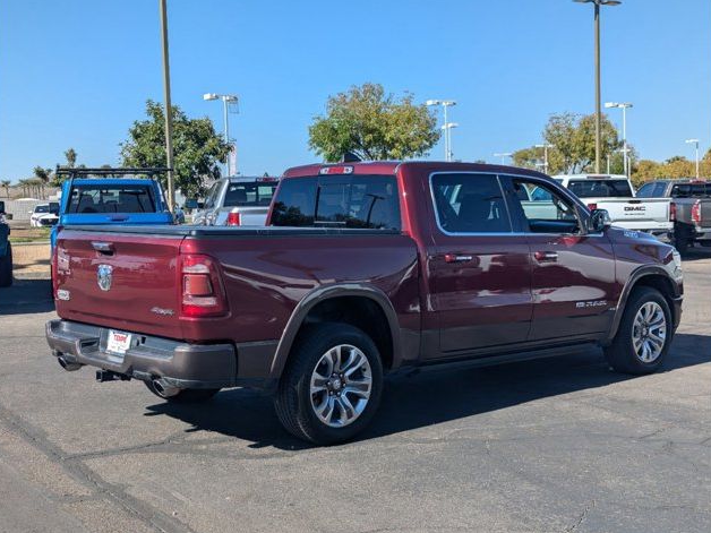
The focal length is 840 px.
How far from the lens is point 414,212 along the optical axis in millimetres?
6336

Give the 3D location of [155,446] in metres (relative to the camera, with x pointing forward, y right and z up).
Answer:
(5.76, -1.37, -1.24)

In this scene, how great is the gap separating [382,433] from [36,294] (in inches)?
413

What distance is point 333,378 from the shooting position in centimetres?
579

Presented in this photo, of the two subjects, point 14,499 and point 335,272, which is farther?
point 335,272

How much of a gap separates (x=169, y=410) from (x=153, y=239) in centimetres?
195

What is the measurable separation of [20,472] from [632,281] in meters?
5.42

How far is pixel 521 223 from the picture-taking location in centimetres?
702

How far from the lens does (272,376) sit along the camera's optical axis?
5450 mm

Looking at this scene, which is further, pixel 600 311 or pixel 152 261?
pixel 600 311

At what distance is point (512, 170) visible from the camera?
7215 millimetres

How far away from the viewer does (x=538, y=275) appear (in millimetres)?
6959

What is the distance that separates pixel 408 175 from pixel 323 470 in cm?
237

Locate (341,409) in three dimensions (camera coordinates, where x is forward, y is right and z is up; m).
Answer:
(5.79, -0.10, -0.99)

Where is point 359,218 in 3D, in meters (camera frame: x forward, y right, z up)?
(6.74, 0.03, 0.38)

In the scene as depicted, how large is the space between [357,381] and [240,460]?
99 cm

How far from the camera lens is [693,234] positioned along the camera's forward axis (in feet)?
68.6

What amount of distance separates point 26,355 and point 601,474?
250 inches

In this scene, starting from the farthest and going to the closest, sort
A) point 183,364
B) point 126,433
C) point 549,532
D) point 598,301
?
point 598,301, point 126,433, point 183,364, point 549,532

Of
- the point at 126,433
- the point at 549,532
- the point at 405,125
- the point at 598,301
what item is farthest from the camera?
the point at 405,125

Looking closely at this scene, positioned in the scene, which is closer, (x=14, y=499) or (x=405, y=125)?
(x=14, y=499)

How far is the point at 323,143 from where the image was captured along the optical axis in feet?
101

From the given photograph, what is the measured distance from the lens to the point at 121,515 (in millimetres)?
4485
